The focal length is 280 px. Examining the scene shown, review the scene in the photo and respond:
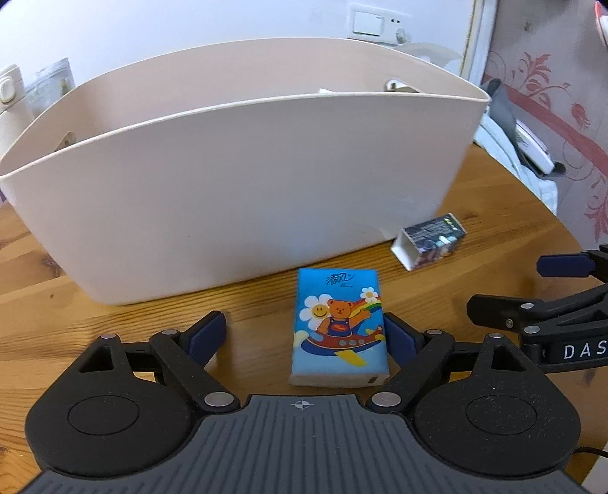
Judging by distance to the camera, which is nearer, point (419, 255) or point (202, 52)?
point (419, 255)

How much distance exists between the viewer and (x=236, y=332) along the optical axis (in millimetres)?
155

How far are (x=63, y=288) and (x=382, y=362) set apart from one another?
0.231 meters

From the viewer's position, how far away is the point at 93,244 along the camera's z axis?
4.13 inches

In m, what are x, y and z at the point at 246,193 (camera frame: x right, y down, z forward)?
(-0.023, -0.022, 0.113)

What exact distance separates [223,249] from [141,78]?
0.677ft

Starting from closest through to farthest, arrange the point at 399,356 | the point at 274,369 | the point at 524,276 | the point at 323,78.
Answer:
1. the point at 399,356
2. the point at 274,369
3. the point at 524,276
4. the point at 323,78

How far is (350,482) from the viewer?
3.6cm

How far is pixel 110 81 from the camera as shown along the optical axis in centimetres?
18.4

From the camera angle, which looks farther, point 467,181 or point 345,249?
point 467,181

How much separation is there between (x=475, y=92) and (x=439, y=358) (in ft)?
0.551

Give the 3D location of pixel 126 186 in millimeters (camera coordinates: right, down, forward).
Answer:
(-65, -23, 89)

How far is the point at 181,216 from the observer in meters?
0.110

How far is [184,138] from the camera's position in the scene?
83 millimetres

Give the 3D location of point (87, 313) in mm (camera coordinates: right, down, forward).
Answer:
(-150, 46, 152)

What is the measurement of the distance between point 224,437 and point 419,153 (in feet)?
0.463

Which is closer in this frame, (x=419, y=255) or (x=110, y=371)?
(x=110, y=371)

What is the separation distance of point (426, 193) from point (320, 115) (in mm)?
99

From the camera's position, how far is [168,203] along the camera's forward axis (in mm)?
102

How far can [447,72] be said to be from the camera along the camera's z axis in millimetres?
163

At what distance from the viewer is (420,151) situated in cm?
12.8

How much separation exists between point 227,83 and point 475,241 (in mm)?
274

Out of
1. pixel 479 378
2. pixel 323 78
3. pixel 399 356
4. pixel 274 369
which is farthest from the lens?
pixel 323 78
